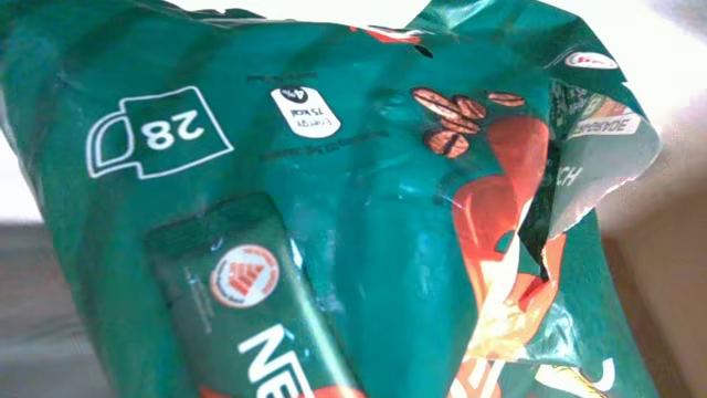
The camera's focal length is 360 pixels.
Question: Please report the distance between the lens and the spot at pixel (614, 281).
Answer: Looks like 61.3 centimeters.

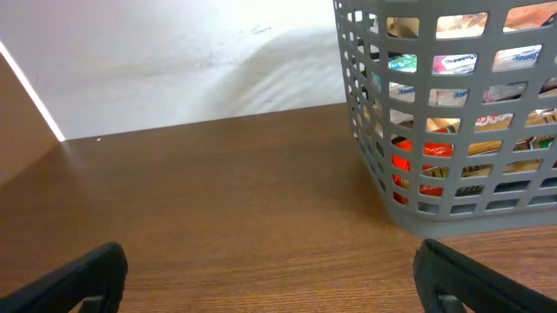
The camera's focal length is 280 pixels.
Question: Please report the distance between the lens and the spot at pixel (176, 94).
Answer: Looks like 59.7 centimeters.

